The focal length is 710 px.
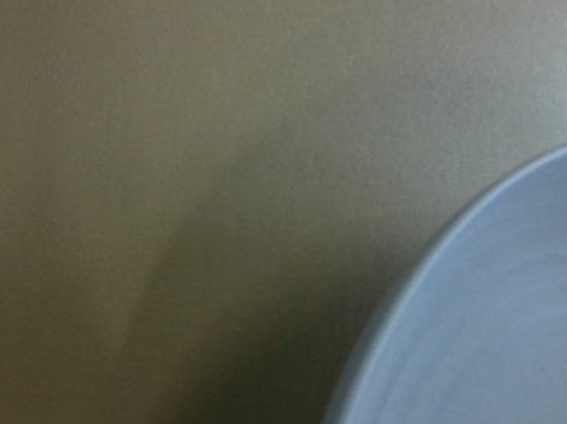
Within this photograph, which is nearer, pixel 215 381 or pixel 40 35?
pixel 40 35

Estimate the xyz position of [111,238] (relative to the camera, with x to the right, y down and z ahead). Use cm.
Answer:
(-4.0, 0.6, 16.5)

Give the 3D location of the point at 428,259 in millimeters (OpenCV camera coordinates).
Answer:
(36, 12, 181)

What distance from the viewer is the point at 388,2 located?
0.693 ft

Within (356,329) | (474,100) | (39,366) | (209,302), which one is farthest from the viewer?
(474,100)

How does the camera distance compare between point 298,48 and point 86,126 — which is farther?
point 298,48

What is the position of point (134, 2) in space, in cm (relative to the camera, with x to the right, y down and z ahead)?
(-3.6, -5.0, 17.0)

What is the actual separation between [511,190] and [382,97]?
0.046 m

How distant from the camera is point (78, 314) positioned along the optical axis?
0.526 ft

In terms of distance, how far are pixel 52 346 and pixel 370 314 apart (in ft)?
0.297

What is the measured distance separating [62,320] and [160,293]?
0.025 meters

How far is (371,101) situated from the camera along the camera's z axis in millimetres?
207

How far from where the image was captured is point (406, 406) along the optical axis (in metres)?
0.186

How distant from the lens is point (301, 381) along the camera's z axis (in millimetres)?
192

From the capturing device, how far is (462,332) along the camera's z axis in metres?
0.194

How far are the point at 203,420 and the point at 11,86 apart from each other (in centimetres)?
9.2

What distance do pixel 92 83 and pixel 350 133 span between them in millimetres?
74

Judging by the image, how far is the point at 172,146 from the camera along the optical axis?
0.174 metres

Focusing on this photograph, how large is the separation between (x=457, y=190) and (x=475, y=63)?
0.134ft

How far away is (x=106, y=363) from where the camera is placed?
0.164m

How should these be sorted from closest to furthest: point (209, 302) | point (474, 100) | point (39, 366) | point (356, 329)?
point (39, 366)
point (209, 302)
point (356, 329)
point (474, 100)

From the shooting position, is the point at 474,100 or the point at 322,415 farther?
the point at 474,100

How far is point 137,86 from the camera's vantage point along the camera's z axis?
0.170 meters
